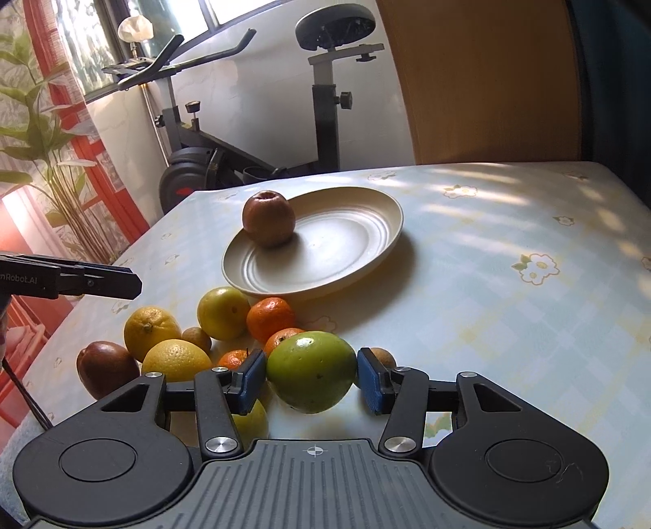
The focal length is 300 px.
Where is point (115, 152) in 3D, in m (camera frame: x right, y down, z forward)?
(-0.863, -0.581, 1.036)

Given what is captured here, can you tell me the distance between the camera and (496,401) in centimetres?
7.2

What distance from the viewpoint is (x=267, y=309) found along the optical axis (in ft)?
0.753

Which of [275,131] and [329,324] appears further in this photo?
[275,131]

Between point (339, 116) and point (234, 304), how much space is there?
999 mm

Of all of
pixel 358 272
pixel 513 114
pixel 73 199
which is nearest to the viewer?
pixel 358 272

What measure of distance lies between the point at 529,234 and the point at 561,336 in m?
0.125

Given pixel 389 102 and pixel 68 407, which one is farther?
pixel 389 102

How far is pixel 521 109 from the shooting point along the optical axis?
13.05 inches

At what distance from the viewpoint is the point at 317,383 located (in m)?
0.126

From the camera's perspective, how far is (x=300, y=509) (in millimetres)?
41

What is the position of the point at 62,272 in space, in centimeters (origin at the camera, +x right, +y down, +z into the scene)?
(-15.5, -0.8, 14.0)

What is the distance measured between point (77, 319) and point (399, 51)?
26.52 inches

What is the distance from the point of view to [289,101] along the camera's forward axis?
1.013 m

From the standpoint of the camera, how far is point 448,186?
0.354m

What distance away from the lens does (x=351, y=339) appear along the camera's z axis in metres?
0.224

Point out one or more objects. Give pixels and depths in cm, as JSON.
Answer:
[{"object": "brown fruit", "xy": [106, 368], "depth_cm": 21.6}, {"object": "cream plate", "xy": [346, 248], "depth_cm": 30.7}, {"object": "exercise bike", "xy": [234, 156], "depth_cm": 93.7}, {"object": "yellow-green fruit", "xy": [222, 312], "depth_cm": 24.0}, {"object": "green apple", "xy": [311, 370], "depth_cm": 12.7}]

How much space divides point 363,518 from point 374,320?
7.75 inches
